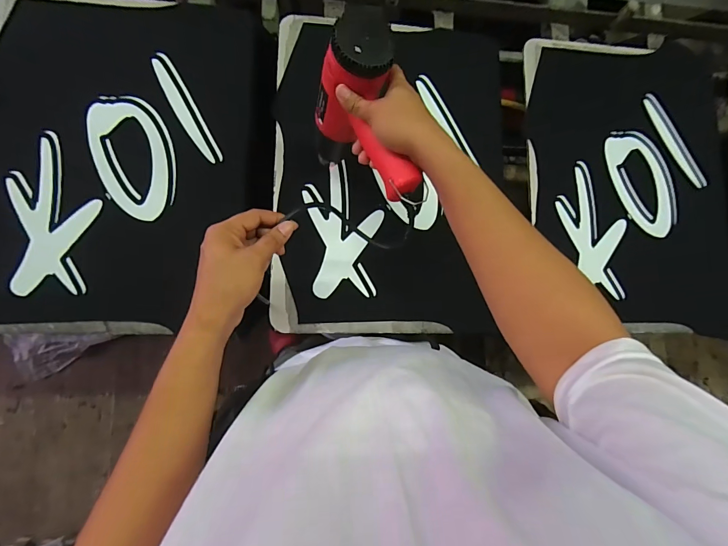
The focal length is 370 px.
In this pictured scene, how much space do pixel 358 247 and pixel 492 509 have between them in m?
0.46

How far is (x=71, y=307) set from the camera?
55.0 cm

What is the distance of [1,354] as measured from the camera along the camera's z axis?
117.7 cm

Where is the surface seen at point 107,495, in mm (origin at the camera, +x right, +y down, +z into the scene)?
(-205, 177, 291)

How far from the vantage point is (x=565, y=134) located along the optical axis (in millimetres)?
676

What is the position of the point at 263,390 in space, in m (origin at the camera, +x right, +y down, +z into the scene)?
(-0.102, 0.119, 0.370)

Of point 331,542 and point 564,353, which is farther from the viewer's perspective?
point 564,353

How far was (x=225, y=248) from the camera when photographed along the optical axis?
1.130 ft

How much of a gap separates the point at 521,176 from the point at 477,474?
59.8cm

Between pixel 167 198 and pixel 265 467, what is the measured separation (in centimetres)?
48.9

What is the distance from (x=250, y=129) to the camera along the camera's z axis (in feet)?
2.00

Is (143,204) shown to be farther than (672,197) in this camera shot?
No

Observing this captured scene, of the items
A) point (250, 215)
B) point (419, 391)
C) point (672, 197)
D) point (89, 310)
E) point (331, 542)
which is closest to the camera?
point (331, 542)

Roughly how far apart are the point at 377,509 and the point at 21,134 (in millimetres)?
729

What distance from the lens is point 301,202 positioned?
611 millimetres

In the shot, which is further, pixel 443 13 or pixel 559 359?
pixel 443 13

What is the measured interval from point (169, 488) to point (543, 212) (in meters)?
0.67

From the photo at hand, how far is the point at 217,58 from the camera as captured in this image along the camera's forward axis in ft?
2.00

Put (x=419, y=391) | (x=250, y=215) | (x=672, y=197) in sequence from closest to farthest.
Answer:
1. (x=419, y=391)
2. (x=250, y=215)
3. (x=672, y=197)

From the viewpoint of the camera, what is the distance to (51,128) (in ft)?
1.87

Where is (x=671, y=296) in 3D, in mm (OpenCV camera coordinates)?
(661, 50, 784)

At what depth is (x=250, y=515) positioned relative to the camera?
0.693ft

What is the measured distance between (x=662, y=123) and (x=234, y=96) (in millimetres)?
800
